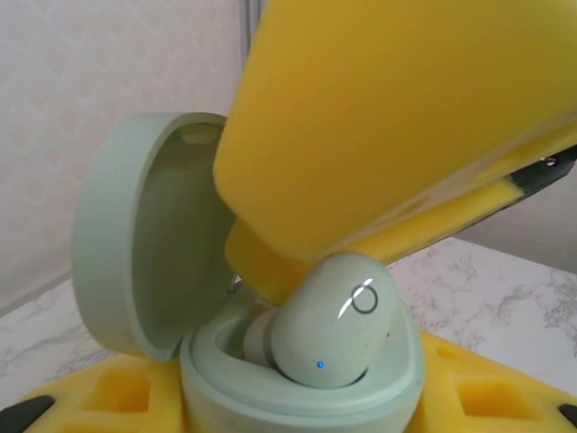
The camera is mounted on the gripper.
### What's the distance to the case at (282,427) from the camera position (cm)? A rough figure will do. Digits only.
5

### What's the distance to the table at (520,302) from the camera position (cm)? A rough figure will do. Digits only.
54

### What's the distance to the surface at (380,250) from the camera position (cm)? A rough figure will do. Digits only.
8

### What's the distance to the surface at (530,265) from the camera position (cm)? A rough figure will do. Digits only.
61

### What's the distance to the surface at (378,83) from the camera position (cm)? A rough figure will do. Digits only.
4

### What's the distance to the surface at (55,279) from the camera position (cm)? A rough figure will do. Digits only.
58

